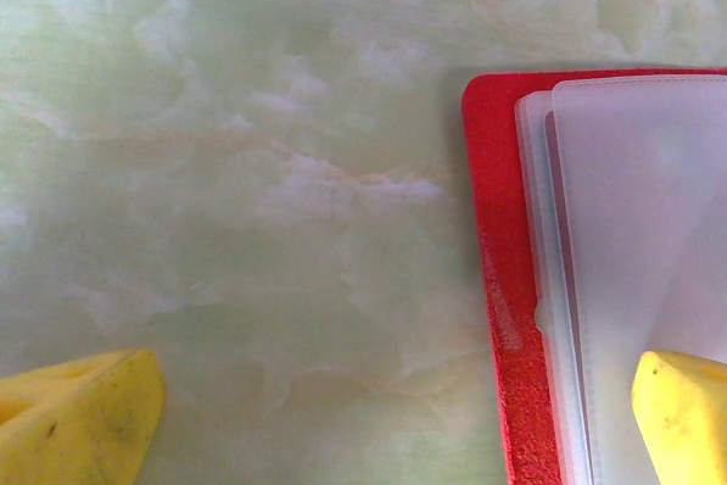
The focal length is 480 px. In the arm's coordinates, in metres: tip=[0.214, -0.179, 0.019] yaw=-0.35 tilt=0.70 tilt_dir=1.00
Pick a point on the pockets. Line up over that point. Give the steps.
Pockets: pixel (670, 233)
Where the gripper would land: (388, 340)
Error right in the image ~ 0.060 m
Error up in the image ~ 0.024 m
Image right, in the arm's axes = (cos(yaw), sin(yaw)) = (cos(-0.35), sin(-0.35)) = (0.939, -0.343)
Image up, in the arm's axes = (-sin(yaw), cos(yaw)) = (0.343, 0.939)
Move = error right * image right + error up * image up = 0.060 * (0.939, -0.343) + 0.024 * (0.343, 0.939) = (0.065, 0.002) m
Goal = tip + move = (0.214, -0.179) + (0.065, 0.002) = (0.279, -0.177) m
Distance to move = sqrt(0.065**2 + 0.002**2) = 0.065 m
Lined up before moving (within 0.02 m)? 0.065 >= 0.02, so no
